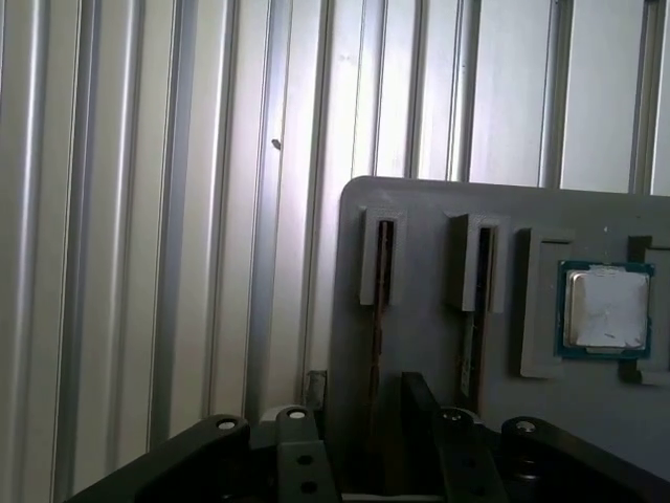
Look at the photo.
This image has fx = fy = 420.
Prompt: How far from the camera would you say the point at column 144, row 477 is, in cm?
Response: 8.2 centimeters.

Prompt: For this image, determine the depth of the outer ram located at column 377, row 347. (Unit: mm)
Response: 164 millimeters.

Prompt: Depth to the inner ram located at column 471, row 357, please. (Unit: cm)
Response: 15.9 centimeters.

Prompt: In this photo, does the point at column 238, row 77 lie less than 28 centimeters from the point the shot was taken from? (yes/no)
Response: Yes.

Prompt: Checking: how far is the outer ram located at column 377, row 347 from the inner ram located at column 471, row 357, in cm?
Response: 3.6 centimeters.

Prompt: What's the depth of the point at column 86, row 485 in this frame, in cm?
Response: 17.6 centimeters.

